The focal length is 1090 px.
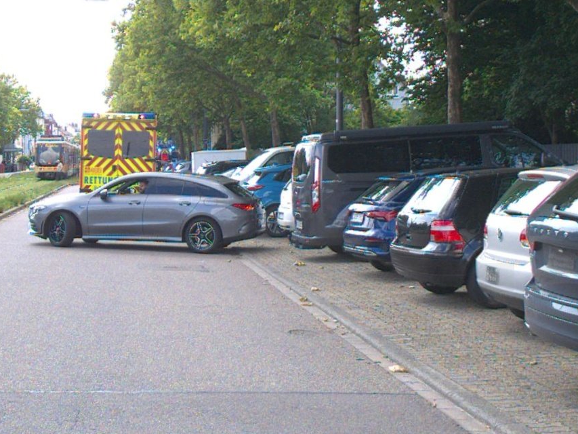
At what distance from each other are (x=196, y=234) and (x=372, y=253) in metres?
5.94

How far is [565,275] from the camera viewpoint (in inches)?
287

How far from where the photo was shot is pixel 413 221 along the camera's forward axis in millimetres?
12538

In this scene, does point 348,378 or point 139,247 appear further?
point 139,247

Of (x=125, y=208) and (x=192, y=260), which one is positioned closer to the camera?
(x=192, y=260)

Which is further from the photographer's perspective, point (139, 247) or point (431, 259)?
point (139, 247)

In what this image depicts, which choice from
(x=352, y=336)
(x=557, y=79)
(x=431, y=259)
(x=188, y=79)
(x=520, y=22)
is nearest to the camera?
(x=352, y=336)

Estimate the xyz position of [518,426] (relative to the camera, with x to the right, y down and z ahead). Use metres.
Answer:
(1.37, 1.20, 6.76)

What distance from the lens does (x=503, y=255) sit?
1016 centimetres

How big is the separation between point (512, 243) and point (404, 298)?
3.03 metres

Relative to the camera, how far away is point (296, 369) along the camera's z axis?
8.59m

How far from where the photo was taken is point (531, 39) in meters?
32.4

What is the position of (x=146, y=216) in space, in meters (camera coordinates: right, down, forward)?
(-2.68, 0.00, 20.46)

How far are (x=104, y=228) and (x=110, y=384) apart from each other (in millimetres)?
13125

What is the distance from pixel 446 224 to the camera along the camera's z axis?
11.9 metres

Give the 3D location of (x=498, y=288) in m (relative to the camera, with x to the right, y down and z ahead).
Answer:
(1.89, 0.62, 10.16)

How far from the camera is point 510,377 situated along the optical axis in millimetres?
8296

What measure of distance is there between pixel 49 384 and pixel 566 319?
11.6ft

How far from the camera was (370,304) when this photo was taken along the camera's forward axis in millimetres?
12374

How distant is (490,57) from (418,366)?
3129 cm

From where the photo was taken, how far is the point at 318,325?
1116 cm

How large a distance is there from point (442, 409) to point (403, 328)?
3414 millimetres

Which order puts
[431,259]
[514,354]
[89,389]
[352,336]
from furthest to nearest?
[431,259] → [352,336] → [514,354] → [89,389]
